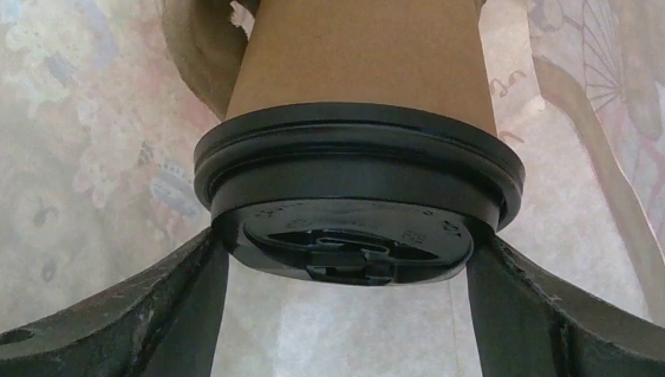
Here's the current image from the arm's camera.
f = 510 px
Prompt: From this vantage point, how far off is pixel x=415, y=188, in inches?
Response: I'd estimate 4.4 in.

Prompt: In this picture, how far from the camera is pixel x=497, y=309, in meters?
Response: About 0.114 m from the camera.

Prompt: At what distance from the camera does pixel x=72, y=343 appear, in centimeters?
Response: Approximately 7.2 cm.

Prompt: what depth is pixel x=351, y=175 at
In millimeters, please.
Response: It's 111 mm away.

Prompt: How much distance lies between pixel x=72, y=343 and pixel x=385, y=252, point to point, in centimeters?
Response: Straight line: 8.1 cm.

